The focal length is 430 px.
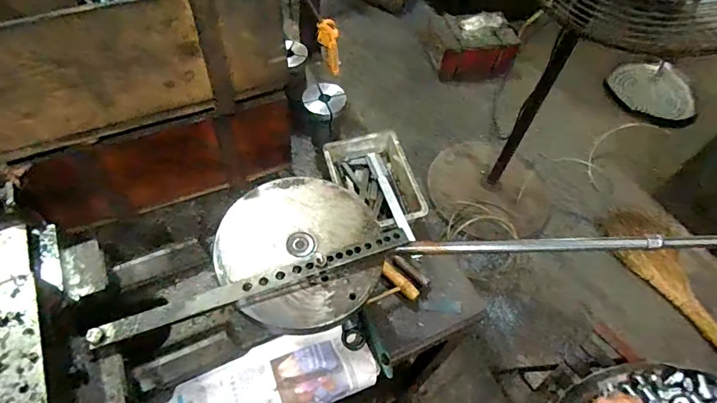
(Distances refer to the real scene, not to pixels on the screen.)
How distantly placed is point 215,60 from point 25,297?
30.5 cm

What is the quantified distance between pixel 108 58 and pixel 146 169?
185mm

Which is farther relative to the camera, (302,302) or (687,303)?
(687,303)

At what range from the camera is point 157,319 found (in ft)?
1.378

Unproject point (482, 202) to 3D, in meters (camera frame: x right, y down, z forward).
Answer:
(0.442, 0.002, 1.542)

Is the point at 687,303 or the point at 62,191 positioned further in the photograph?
the point at 687,303

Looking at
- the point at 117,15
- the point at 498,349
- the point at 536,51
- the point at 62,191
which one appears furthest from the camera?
the point at 536,51

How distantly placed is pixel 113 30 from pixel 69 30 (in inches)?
1.50

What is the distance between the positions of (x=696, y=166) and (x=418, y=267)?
143.6 centimetres

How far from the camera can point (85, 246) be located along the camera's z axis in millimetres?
472

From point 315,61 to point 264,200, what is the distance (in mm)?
447

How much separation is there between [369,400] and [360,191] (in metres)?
0.644

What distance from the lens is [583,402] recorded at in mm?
596

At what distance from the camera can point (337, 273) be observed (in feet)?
1.558

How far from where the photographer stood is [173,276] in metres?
0.494

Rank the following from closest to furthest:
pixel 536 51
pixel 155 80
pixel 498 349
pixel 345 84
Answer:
1. pixel 155 80
2. pixel 498 349
3. pixel 345 84
4. pixel 536 51

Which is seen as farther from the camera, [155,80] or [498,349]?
[498,349]

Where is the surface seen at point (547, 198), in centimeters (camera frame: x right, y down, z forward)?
(70.3, -1.2, 160.9)

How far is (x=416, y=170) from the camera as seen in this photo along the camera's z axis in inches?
79.41

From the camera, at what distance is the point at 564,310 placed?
4.540 ft

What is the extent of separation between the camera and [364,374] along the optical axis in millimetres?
536

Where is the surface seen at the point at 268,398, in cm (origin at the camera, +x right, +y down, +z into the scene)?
(-10.7, 23.2, 50.6)

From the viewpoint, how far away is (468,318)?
1.966ft
